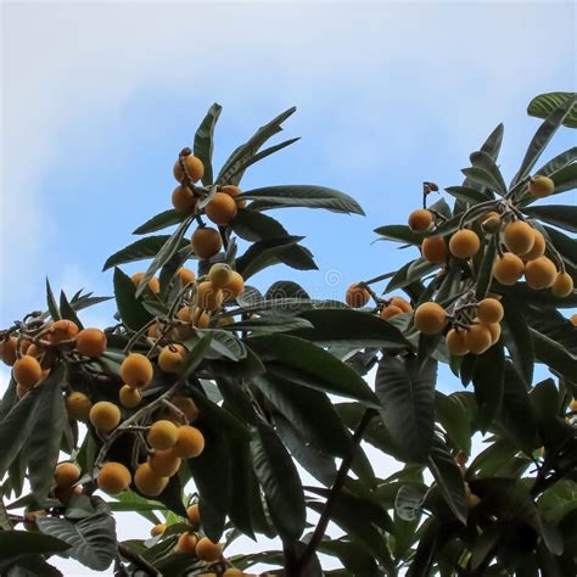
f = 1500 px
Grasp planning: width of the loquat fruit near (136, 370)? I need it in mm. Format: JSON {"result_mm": 35}
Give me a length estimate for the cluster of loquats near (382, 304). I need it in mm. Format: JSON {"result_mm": 87}
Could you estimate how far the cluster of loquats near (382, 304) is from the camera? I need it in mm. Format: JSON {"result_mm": 1915}
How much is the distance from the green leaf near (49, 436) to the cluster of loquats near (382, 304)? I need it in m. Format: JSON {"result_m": 0.473}
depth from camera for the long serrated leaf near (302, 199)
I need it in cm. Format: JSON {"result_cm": 189.3}
